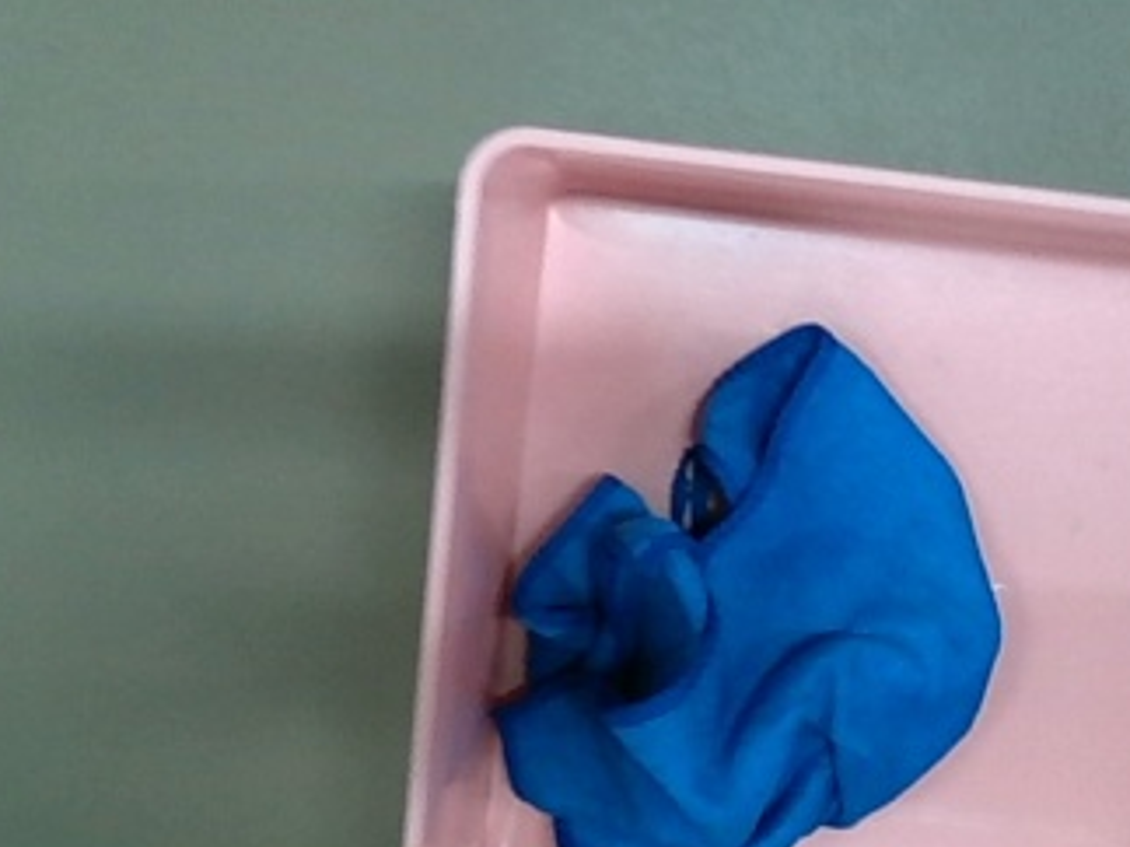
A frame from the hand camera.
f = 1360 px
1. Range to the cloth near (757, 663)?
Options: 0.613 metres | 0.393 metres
0.393 metres
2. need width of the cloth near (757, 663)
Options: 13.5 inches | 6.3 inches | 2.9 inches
6.3 inches
